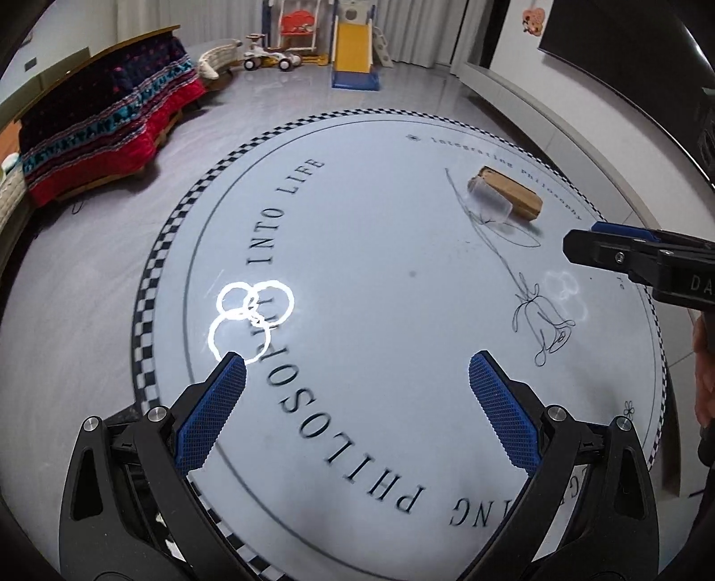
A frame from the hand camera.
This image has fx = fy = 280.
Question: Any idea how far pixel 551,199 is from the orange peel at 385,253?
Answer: no orange peel in view

Question: If you measured straight from pixel 449,372 to pixel 141,401 with a ruler, what would you get?
Answer: 256 mm

Question: In this picture, how far from the camera is pixel 167,182?
Answer: 916 mm

Question: Guess how far the round white table at 380,250 is from the lens.
Answer: 269 mm

